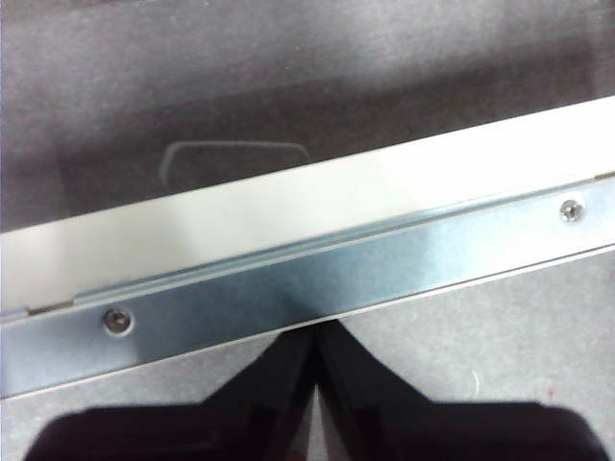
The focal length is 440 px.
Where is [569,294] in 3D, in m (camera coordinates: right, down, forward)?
(0.105, 0.026, 0.180)

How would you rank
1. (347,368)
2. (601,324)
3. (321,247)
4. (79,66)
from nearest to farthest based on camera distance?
1. (347,368)
2. (321,247)
3. (79,66)
4. (601,324)

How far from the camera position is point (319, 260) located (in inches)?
4.48

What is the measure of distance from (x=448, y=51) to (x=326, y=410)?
13.1cm

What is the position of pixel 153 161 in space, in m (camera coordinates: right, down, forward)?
(-0.058, -0.025, 0.156)

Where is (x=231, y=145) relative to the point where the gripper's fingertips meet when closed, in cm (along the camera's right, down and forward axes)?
(-3.1, -6.1, 3.5)

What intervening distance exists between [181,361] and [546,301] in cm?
14.8

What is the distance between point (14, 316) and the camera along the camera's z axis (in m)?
0.112

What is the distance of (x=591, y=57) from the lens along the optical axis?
166 millimetres

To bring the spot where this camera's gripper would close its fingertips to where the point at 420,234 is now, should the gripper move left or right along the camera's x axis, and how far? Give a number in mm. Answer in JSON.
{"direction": "right", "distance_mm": 27}

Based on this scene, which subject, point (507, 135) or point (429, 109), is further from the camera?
point (429, 109)

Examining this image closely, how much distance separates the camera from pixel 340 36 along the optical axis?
15.6cm

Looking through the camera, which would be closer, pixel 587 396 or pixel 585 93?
pixel 585 93

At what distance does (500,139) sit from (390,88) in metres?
0.054

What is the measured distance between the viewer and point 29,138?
0.151 meters

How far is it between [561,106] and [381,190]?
9.8 cm

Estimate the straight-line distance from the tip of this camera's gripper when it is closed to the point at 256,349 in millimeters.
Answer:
54

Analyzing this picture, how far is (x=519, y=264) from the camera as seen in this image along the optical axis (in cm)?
11.8

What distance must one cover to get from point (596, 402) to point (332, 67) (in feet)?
0.591

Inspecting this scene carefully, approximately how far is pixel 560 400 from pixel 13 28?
0.253 metres

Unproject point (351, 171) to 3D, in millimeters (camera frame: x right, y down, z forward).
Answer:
(10, -16, 119)

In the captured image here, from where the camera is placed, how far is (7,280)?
0.366ft

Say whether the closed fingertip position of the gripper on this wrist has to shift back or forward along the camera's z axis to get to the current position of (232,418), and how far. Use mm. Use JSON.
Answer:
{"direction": "back", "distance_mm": 68}

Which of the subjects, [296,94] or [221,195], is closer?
[221,195]

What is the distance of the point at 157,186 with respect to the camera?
15.8 cm

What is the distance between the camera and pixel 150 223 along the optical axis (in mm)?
114

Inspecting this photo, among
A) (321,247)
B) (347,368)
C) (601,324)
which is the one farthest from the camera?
(601,324)
